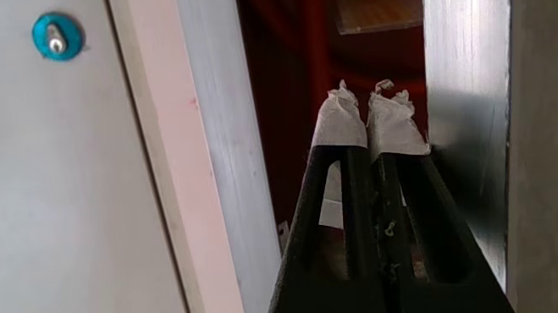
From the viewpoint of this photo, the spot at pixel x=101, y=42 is 57.8cm away.
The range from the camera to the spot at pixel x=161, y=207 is 65.6cm.
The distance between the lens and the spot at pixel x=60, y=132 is 62.0cm.
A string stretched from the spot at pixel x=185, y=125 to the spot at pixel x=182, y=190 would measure 7.5cm.
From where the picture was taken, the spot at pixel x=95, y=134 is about 62.0cm away.
